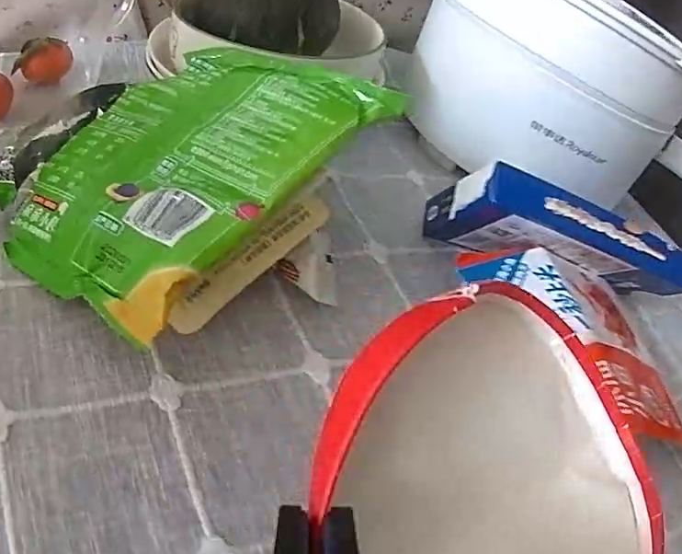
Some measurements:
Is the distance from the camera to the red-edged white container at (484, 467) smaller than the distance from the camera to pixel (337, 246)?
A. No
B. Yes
B
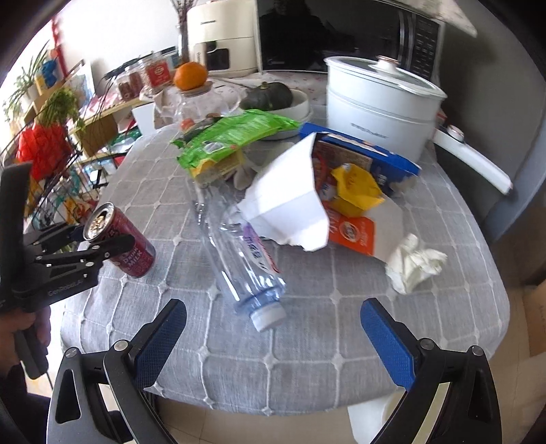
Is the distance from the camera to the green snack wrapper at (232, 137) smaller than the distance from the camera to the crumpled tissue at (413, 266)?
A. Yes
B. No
B
